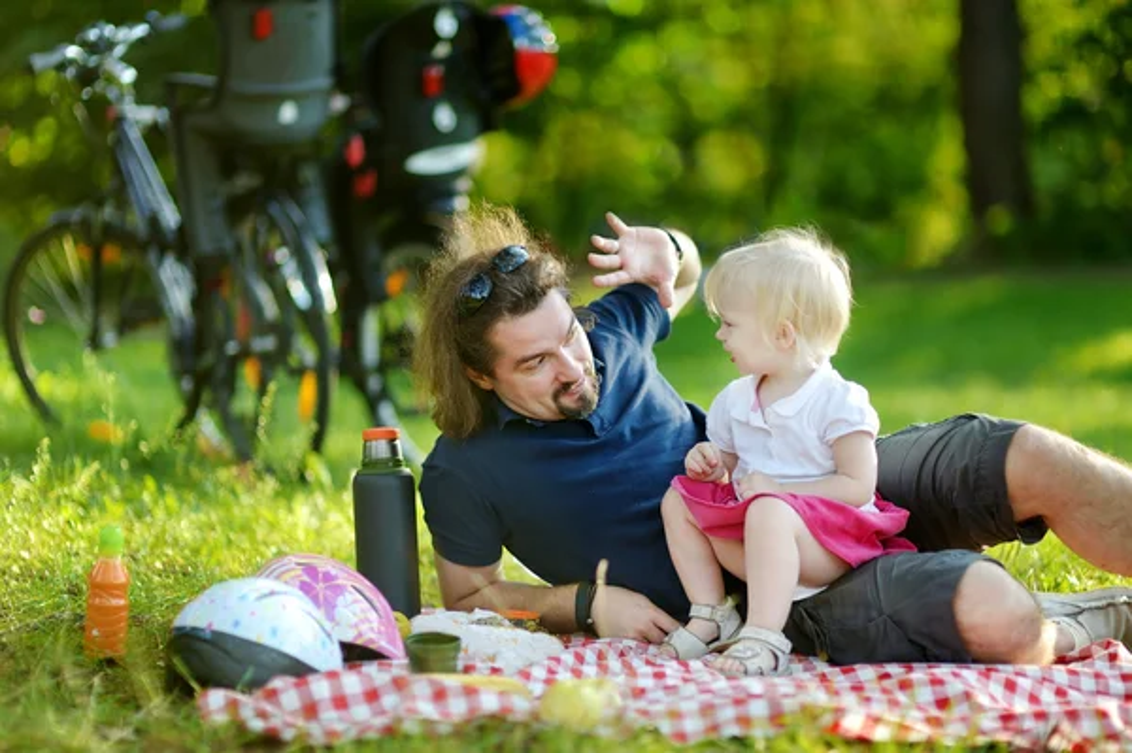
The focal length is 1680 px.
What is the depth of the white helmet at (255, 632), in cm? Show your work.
Endpoints: (169, 651), (323, 615)
True size ≈ 30.4 cm
Size in the image = sqrt((323 - 169)^2 + (651 - 615)^2) = 158 px
Distance from the camera = focal length * true size / size in the image = 1680 * 30.4 / 158 = 323.2 cm
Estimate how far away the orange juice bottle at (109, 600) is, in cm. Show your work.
Endpoints: (112, 525), (104, 659)
True size ≈ 29.0 cm
Size in the image = sqrt((112 - 104)^2 + (659 - 525)^2) = 134 px
Distance from the camera = focal length * true size / size in the image = 1680 * 29.0 / 134 = 363.6 cm
